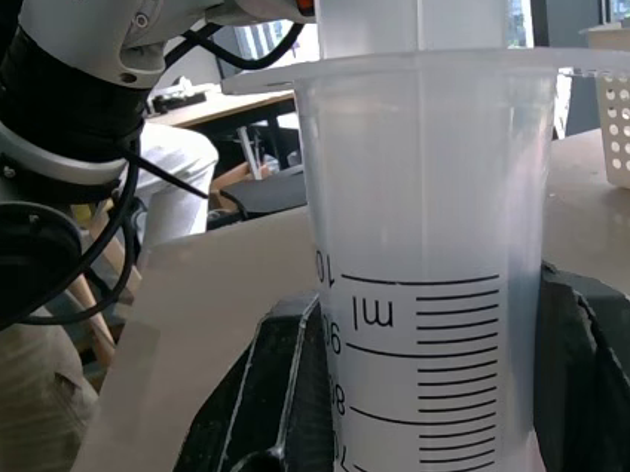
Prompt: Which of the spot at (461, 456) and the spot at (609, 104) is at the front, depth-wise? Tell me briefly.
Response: The spot at (461, 456), by the look of it.

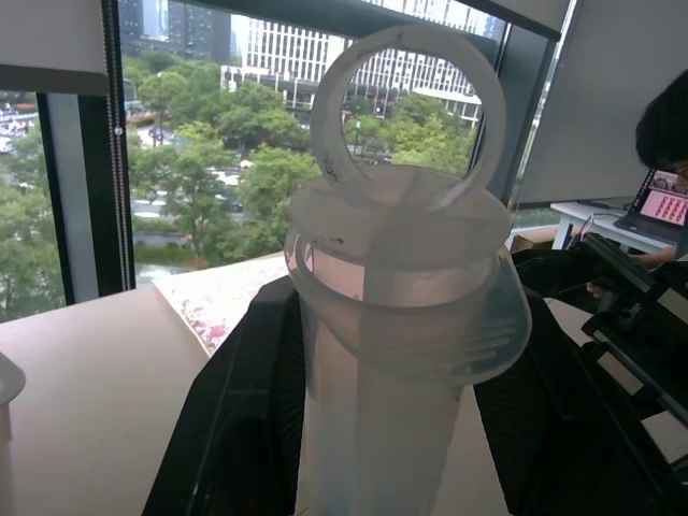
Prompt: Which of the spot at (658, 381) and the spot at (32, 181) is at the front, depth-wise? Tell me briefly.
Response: The spot at (658, 381), by the look of it.

